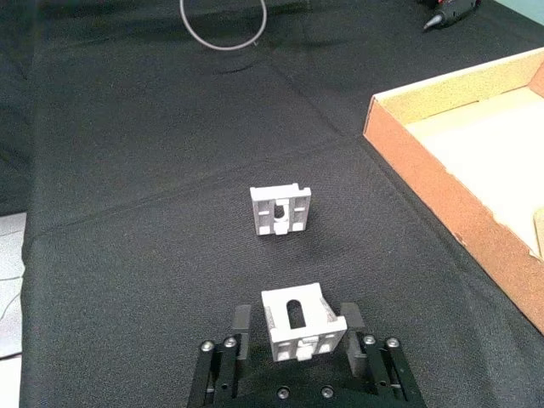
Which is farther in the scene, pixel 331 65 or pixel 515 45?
pixel 515 45

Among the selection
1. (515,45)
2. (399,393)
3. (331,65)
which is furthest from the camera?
(515,45)

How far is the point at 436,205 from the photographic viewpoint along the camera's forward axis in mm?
236

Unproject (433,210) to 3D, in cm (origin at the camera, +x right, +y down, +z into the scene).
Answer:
(11.7, 0.4, 24.0)

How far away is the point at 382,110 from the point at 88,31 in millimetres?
361

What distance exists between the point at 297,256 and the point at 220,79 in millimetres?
213

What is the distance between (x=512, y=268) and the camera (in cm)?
19.5

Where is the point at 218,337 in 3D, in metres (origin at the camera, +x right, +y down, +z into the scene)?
(-0.030, 0.075, 0.188)

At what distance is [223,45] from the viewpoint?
37.9 cm

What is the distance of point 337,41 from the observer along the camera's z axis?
1.283 ft

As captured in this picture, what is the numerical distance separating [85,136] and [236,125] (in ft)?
0.429

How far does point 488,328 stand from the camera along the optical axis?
0.634 ft

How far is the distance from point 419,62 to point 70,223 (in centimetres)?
37.6

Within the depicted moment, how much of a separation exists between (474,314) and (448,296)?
1.7 cm

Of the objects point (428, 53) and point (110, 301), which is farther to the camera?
point (428, 53)

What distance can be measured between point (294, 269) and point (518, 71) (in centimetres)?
29.5

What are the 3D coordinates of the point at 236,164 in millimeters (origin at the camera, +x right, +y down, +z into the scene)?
(-28, -32, 269)

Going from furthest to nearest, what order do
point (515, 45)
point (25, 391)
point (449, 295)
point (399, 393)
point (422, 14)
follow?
point (422, 14) > point (515, 45) > point (449, 295) > point (25, 391) > point (399, 393)

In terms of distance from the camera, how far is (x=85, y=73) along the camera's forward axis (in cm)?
34.4

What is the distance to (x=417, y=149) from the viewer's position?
0.766 ft

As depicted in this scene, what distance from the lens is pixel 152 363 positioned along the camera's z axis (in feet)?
0.588

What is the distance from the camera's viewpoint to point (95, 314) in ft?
0.641
